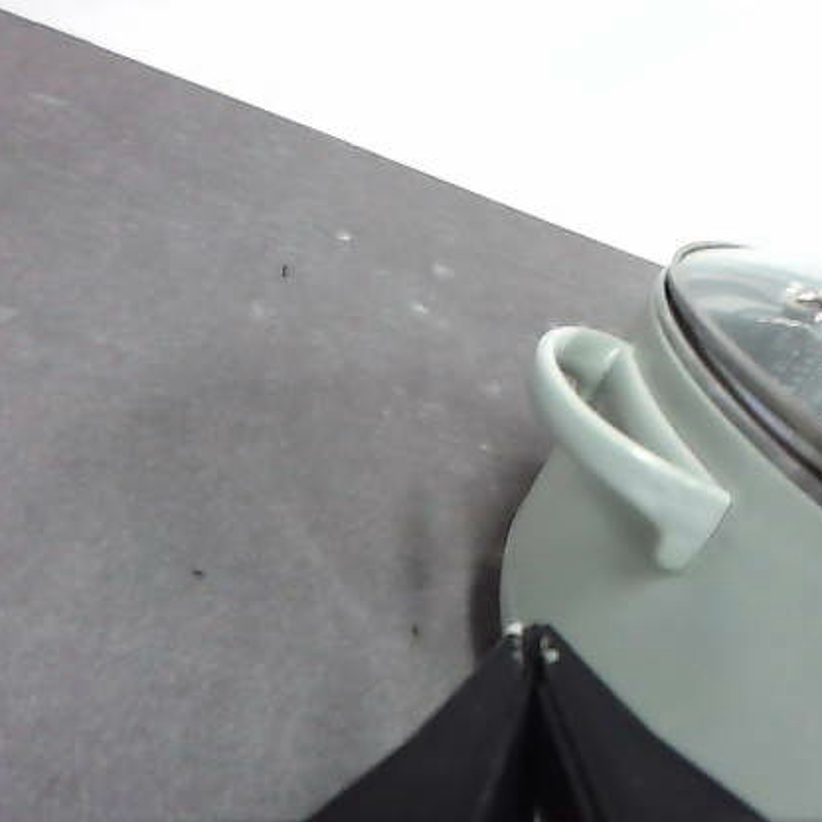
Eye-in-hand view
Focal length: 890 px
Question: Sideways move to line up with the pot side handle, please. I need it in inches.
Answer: 1.2 inches right to line up with the pot side handle.

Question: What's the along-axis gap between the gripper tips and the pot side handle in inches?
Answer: Still 2.9 inches.

